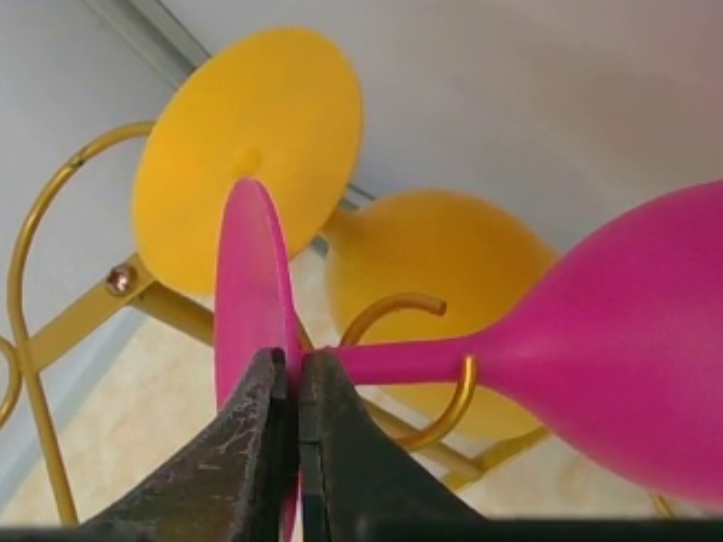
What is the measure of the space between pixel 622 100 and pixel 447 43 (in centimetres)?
8.0

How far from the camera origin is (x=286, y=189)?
0.22 metres

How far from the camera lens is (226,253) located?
0.19 meters

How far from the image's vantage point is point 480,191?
0.48 metres

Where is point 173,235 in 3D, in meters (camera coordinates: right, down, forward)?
(-0.049, -0.009, 0.224)

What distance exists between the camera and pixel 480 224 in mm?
285

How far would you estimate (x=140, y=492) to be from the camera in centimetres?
8.9

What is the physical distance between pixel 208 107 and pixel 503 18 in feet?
0.38

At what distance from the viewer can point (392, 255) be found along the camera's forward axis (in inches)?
10.98

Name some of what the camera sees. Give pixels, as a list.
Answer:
- yellow wine glass (445,262)

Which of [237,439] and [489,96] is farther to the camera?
[489,96]

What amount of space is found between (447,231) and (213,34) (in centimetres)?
32.2

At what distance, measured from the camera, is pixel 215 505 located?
0.279ft

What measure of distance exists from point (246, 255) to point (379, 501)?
92mm

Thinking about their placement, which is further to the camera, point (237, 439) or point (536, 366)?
point (536, 366)

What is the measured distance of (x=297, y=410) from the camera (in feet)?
0.40

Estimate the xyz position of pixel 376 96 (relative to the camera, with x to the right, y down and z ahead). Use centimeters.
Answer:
(0.8, -9.1, 45.0)

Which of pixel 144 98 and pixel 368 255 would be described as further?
pixel 144 98
